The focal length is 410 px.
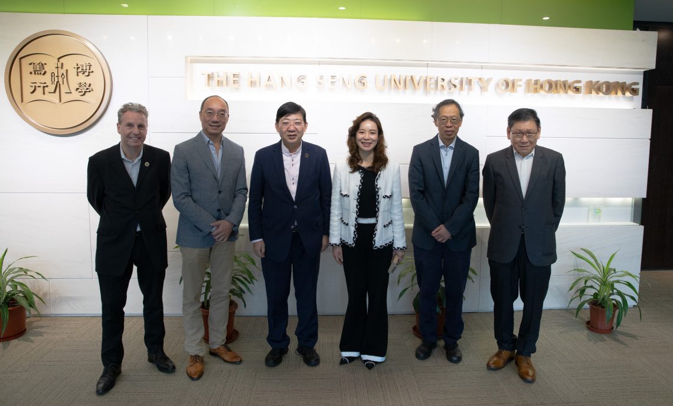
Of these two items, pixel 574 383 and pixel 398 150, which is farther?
pixel 398 150

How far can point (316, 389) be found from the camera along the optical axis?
2.73 metres

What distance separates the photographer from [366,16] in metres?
3.82

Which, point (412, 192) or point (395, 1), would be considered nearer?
point (412, 192)

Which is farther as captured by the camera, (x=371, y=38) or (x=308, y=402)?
(x=371, y=38)

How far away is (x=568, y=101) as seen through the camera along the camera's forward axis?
402 cm

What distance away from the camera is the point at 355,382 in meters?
2.81

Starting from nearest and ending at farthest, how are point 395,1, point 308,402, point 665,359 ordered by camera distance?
point 308,402
point 665,359
point 395,1

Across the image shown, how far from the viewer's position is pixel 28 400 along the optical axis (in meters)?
2.57

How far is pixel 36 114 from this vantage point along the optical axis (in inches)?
143

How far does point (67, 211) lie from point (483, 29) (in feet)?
13.7

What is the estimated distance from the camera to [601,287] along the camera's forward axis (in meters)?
3.68

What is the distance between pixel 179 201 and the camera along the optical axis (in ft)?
9.11

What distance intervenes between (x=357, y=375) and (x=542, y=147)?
2.04 metres

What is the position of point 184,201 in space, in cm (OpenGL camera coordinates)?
(-103, 1, -278)

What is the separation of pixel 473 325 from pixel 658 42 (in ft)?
14.8

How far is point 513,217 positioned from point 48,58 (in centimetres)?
406

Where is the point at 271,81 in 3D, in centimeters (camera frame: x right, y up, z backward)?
(-59, 111, -376)

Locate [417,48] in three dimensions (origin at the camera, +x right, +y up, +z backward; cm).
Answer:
(74, 141, -375)

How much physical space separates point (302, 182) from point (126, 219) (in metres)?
1.17

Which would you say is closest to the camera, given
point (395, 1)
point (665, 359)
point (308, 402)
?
point (308, 402)

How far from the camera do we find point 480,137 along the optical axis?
3889mm

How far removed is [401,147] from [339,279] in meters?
1.39
